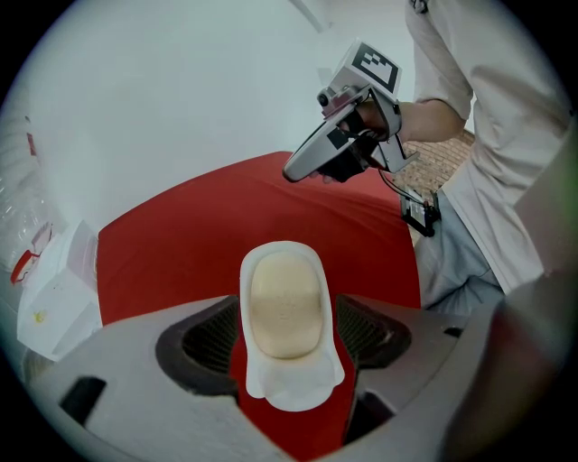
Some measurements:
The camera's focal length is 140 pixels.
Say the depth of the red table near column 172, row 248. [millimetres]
215
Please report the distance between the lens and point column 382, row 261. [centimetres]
20.4
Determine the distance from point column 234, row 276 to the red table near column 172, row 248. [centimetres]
15.2
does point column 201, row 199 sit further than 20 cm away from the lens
Yes
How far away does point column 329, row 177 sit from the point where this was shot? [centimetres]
17.3
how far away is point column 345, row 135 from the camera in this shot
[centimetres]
11.8
